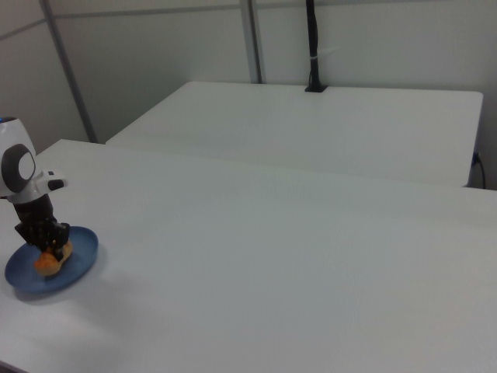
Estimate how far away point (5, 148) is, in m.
0.908
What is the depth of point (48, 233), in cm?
108.4
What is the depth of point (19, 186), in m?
0.916
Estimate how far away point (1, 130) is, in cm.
93.2
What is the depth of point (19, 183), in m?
0.913
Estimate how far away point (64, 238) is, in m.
1.093
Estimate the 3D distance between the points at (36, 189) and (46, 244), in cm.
17.9
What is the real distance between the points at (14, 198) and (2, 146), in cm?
14.5
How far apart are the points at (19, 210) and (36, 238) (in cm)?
9.5
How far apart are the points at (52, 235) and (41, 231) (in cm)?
3.7
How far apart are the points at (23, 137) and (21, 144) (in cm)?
2.4
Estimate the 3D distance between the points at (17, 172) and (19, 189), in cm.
3.9
